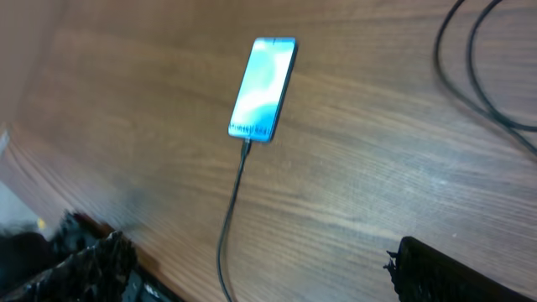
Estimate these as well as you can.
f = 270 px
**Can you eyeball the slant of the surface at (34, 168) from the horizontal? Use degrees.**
0

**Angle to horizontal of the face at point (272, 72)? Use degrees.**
0

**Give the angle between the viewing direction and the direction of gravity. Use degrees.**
28

